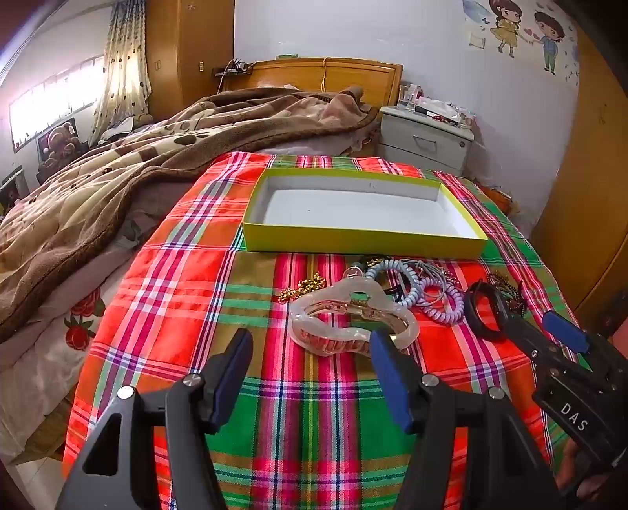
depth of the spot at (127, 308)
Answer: 178 millimetres
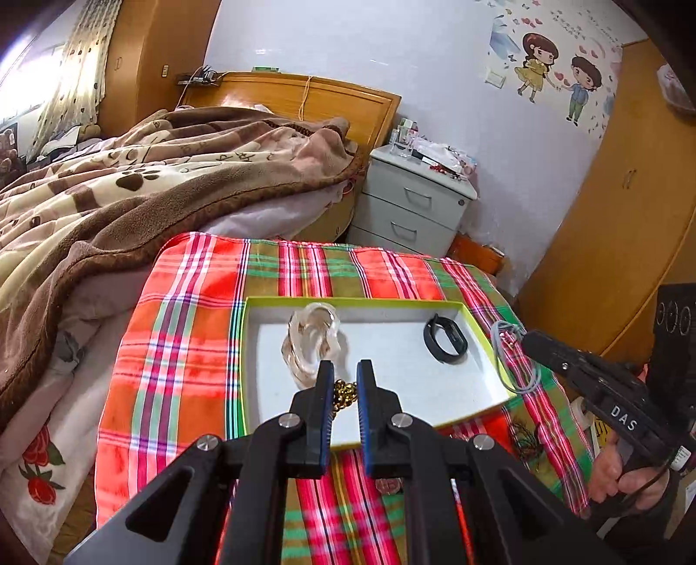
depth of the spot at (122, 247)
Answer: 309 millimetres
